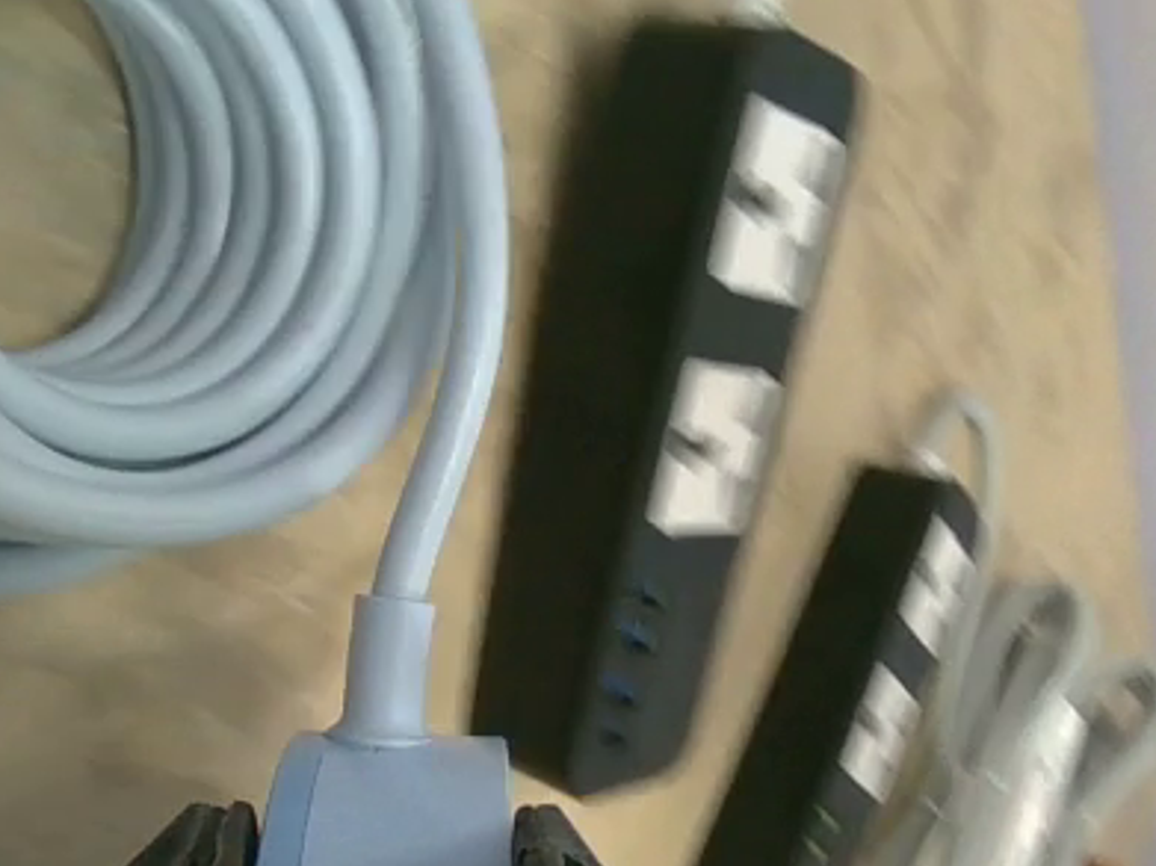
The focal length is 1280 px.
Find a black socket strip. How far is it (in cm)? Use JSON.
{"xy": [705, 161], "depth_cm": 23.6}
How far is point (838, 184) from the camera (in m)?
0.26
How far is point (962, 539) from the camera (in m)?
0.40
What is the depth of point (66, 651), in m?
0.20
